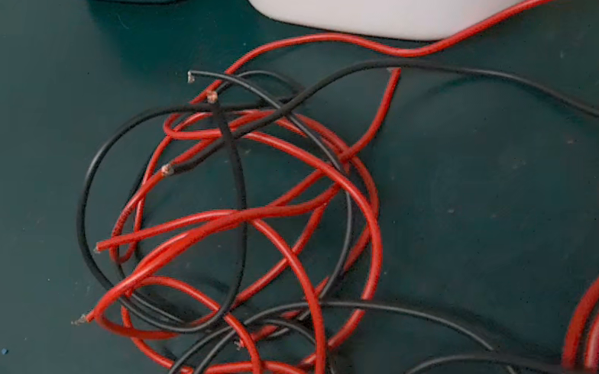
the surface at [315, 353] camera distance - 18.3 centimeters
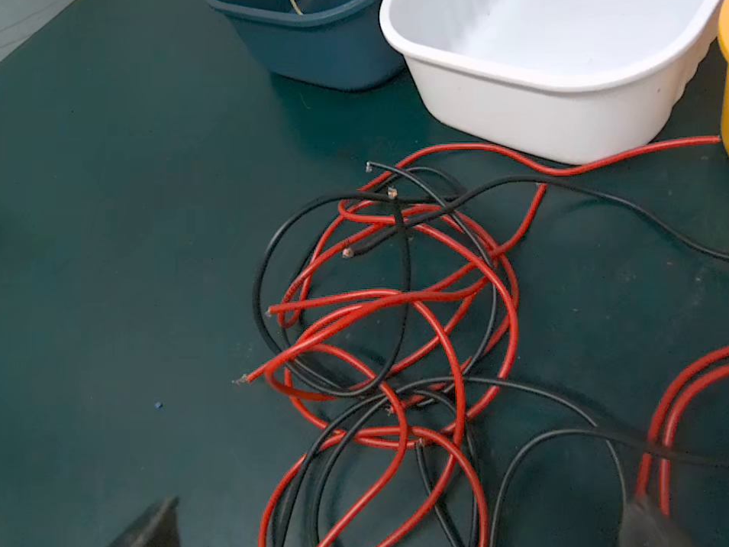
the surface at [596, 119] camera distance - 21.9 centimeters
